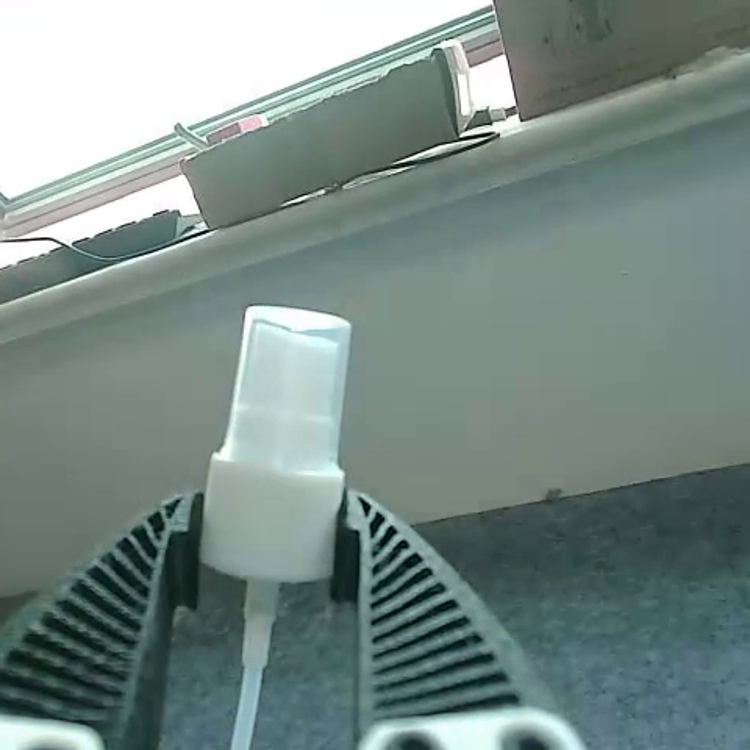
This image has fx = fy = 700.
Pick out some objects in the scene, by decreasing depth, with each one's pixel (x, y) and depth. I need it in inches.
- red object: [242, 125], 19.2 in
- black cable: [469, 142], 16.6 in
- grey cardboard box: [422, 105], 16.0 in

